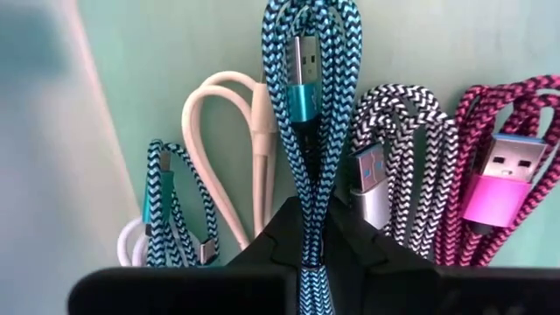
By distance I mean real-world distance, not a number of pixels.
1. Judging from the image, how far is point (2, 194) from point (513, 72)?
Approx. 211 mm.
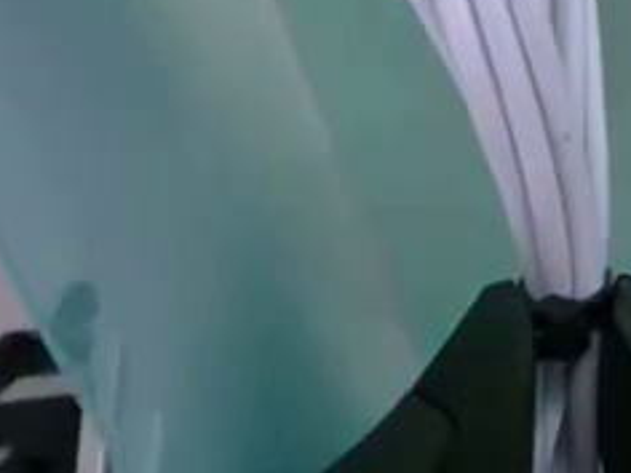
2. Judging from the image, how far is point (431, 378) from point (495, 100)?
Approx. 37 mm.
